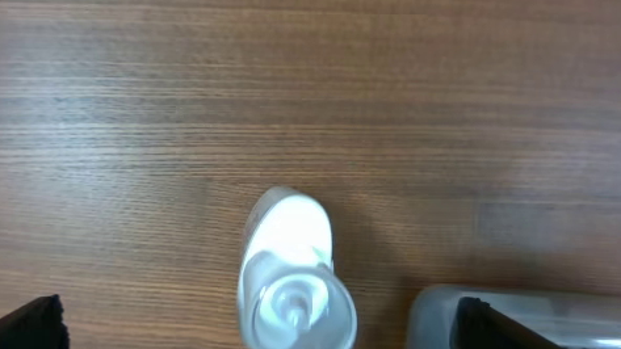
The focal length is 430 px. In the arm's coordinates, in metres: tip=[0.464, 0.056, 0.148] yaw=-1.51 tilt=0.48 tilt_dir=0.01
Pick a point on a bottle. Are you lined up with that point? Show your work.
Bottle: pixel (293, 297)
Spot straight below the gripper: (255, 291)
Error right in the image ≈ 0.011 m
Error up in the image ≈ -0.002 m
Image right, in the arm's axes = (cos(yaw), sin(yaw)) = (cos(-1.51), sin(-1.51)) = (0.061, -0.998)
Image up, in the arm's axes = (-sin(yaw), cos(yaw)) = (0.998, 0.061)
Move = error right * image right + error up * image up = 0.011 * (0.061, -0.998) + (-0.002) * (0.998, 0.061) = (-0.001, -0.011) m
Goal = tip + move = (0.464, 0.056) + (-0.001, -0.011) = (0.463, 0.045) m
Distance to move = sqrt((-0.001)^2 + (-0.011)^2) = 0.011 m
Lined up (within 0.02 m)? 0.011 < 0.02, so yes
